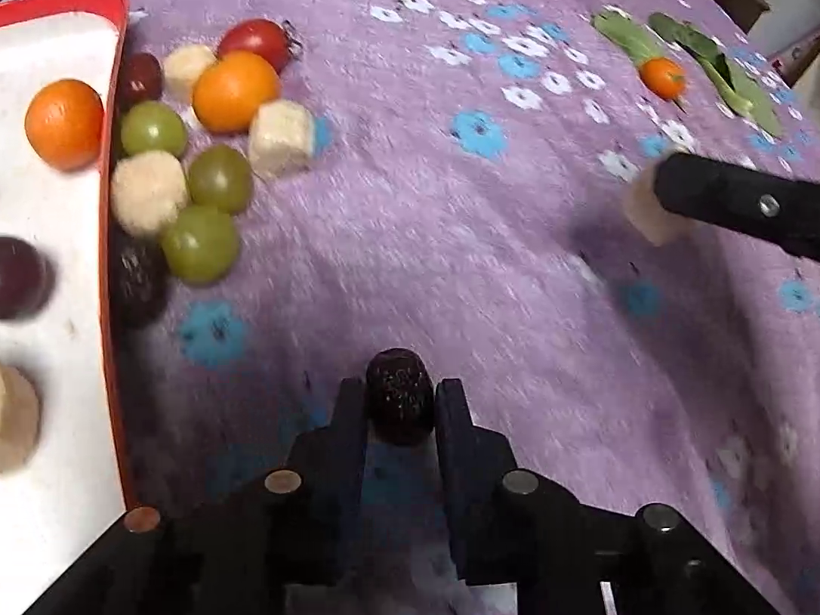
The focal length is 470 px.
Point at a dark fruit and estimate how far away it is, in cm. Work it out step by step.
Pixel: (399, 394)
Edges: (399, 348), (399, 445)
Span in pixels = 445 − 348 = 97 px
True span ≈ 2.7 cm
Distance from the camera = focal length × true span ÷ span in pixels = 470 × 2.7 ÷ 97 = 13.1 cm
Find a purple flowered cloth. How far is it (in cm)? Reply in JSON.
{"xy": [718, 377], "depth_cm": 17.1}
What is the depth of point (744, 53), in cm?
44.6
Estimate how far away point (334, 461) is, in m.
0.087
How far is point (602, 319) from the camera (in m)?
0.171
